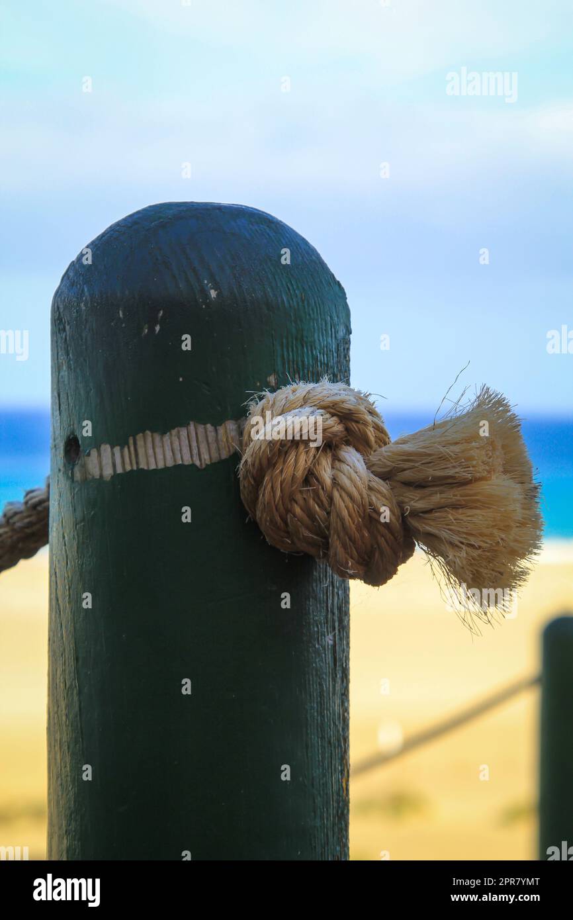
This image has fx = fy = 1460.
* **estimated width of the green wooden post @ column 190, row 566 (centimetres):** 11.3
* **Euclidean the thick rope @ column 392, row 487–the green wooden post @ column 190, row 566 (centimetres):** 8.8
